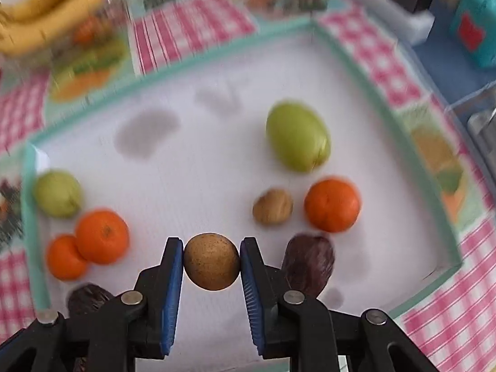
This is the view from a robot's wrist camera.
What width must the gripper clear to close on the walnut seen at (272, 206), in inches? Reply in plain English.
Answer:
The real width of the walnut seen at (272, 206) is roughly 1.0 in.
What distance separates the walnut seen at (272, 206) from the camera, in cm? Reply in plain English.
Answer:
The camera is separated from the walnut seen at (272, 206) by 16.3 cm.
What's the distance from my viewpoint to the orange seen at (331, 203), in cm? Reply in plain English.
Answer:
The distance between the lens and the orange seen at (331, 203) is 14.7 cm.
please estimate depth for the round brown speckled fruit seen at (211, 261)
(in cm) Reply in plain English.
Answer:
From the lens, the round brown speckled fruit seen at (211, 261) is about 11.0 cm away.
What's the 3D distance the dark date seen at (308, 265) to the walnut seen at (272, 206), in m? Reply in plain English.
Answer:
Straight-line distance, the dark date seen at (308, 265) to the walnut seen at (272, 206): 0.043 m.
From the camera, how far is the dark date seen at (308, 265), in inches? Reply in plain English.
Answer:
The depth of the dark date seen at (308, 265) is 5.4 in.
